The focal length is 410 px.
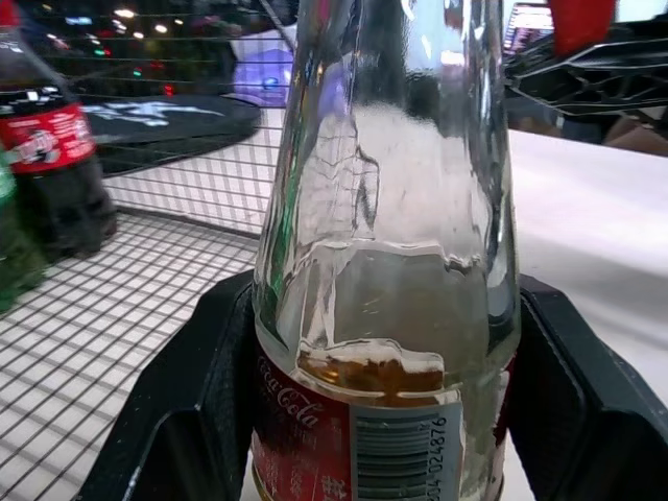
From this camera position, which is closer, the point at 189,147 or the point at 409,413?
the point at 409,413

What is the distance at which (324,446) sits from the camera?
0.06m

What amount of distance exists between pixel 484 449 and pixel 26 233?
28.0 centimetres

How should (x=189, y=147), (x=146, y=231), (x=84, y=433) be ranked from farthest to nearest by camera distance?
(x=189, y=147) → (x=146, y=231) → (x=84, y=433)

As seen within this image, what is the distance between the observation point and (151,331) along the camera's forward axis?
0.23 meters

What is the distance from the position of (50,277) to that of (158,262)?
0.222ft

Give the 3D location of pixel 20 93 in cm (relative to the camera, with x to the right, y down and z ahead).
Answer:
(-17.8, -9.0, 22.9)

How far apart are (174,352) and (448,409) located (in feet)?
0.14

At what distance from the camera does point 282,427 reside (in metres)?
0.07

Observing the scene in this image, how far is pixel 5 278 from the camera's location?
23.2cm

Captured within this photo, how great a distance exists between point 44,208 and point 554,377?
29.7 cm

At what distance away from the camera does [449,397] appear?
0.06 m

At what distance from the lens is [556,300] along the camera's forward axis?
0.07 m

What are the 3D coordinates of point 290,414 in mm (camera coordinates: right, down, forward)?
(-7, 26, 66)

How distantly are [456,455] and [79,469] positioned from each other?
0.16m

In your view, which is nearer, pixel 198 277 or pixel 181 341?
pixel 181 341

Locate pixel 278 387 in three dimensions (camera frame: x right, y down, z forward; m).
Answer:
(-0.009, 0.022, 0.066)

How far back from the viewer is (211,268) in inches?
11.07

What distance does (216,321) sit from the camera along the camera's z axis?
6.9 centimetres

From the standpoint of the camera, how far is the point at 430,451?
0.06 m

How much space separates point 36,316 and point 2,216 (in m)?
0.06

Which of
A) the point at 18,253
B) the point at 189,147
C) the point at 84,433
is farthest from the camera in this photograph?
the point at 189,147
